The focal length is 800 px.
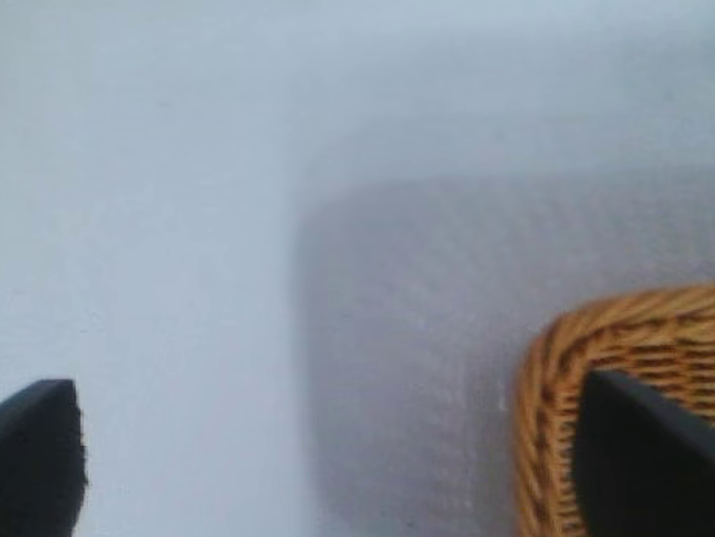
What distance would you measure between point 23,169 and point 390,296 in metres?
0.147

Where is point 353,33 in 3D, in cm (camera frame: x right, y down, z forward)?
(-0.2, -9.0, 30.7)

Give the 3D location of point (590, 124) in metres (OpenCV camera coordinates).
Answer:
(0.094, -0.058, 0.326)

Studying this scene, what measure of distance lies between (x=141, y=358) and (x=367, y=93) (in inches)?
5.29

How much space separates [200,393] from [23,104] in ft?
0.416

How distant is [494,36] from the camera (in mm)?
316

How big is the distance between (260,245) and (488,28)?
0.123 meters

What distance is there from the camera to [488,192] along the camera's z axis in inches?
12.65

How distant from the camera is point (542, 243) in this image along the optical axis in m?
0.327

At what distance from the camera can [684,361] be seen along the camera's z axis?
0.328 meters

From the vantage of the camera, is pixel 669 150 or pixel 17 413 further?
pixel 669 150

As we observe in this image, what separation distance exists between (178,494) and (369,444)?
0.253ft

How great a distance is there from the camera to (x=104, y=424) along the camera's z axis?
0.306 metres

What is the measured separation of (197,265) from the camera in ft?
1.007

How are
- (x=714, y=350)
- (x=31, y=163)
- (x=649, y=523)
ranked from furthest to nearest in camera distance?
(x=714, y=350) > (x=31, y=163) > (x=649, y=523)

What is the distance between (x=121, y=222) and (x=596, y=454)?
0.227 metres

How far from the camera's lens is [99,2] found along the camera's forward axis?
0.960 ft

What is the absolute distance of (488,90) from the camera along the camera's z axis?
0.317 metres

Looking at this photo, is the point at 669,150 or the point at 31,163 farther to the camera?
the point at 669,150

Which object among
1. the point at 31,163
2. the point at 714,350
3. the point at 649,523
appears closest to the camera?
the point at 649,523

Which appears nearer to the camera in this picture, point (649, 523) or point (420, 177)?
point (649, 523)

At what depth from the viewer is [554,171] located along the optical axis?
32.5 cm

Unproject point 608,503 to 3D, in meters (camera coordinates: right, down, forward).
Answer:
(0.035, 0.033, 0.114)
